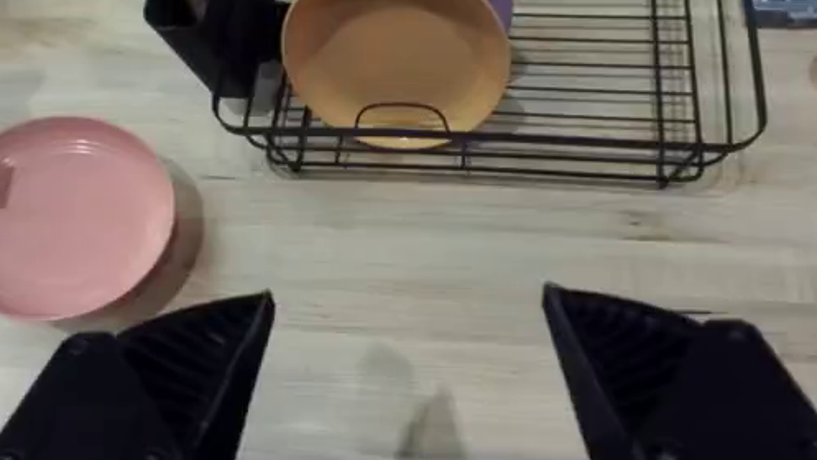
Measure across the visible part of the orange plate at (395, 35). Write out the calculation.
Physical size ≈ 17.0 cm
Opposite edges: (283, 39), (508, 47)
Size in pixels = √((508 − 283)² + (47 − 39)²) = 225 px
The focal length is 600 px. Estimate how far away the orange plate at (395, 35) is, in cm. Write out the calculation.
Depth = focal length × physical size / size in pixels = 600 × 17.0 / 225 = 45.3 cm
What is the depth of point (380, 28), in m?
0.461
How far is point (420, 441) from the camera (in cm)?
45.3
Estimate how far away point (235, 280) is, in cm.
51.5
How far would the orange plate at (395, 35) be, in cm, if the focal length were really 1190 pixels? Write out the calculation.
Depth = focal length × physical size / size in pixels = 1190 × 17.0 / 225 = 89.9 cm
